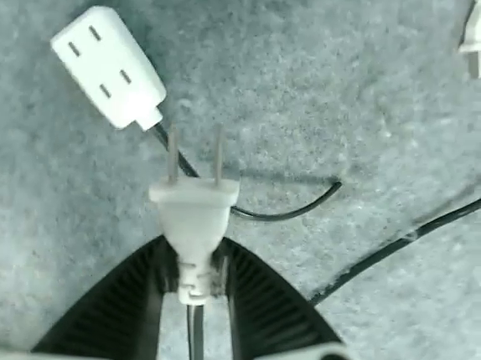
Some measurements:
How wide does the white outlet socket measure? Report lengths in centimetres. Roughly is fine. Digits only.
3
Please compare the white outlet socket and the white two-prong plug and say which is nearer to the camera.
white two-prong plug
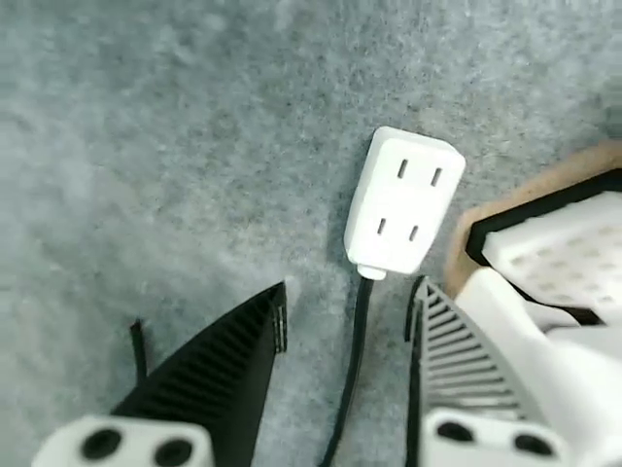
How wide does the white outlet block measure? Report lengths in centimetres. Roughly is fine. Digits only.
3
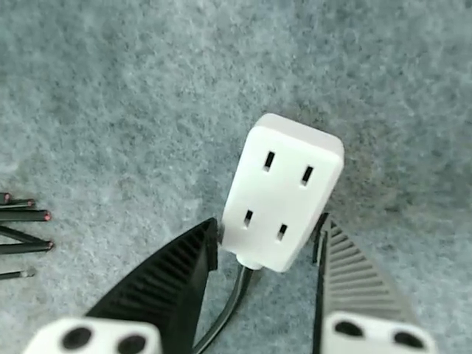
How wide does the white plastic four-slot outlet block measure? Report lengths in centimetres. Roughly is fine. Digits only.
3
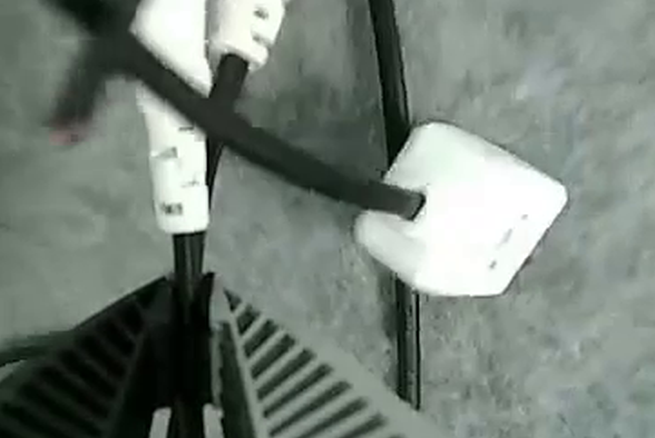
How wide does the blocky plug measure? Report lengths in centimetres. Roughly is fine. Digits only.
3
